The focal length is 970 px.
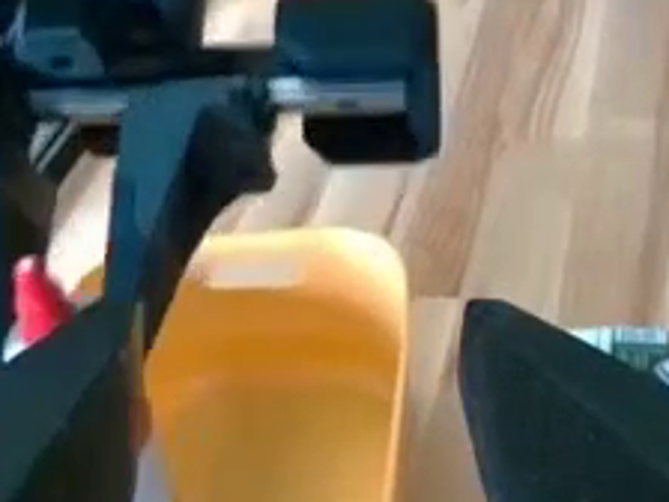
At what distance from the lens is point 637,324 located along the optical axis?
428 mm

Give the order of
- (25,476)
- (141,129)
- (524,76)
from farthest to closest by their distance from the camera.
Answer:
(524,76) → (141,129) → (25,476)

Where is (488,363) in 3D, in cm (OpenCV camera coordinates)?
(1.5, 1.1, 10.1)

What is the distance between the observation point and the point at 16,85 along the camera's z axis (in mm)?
259

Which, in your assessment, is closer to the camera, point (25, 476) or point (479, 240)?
point (25, 476)

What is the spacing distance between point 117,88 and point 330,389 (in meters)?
0.215

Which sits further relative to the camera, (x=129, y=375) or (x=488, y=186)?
(x=488, y=186)

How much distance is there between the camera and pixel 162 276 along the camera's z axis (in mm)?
241

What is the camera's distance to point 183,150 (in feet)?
0.764

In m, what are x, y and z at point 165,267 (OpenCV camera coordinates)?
(-0.043, 0.004, 0.241)

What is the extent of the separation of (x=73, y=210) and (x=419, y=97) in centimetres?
39.9

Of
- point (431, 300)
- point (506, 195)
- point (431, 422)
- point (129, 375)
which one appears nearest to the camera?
point (129, 375)

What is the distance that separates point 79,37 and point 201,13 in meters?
0.034

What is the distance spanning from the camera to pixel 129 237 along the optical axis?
0.233m

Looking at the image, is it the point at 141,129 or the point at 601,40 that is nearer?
the point at 141,129

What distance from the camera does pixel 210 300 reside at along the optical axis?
42.1 cm

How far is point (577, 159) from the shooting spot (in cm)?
51.7

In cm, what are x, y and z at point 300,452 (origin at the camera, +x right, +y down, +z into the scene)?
(-1.6, 8.4, 41.5)

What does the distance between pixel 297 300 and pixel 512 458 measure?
0.322 m

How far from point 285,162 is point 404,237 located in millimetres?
111

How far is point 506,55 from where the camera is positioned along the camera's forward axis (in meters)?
0.605

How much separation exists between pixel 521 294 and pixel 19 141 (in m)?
0.264

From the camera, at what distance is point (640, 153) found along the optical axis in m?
0.508
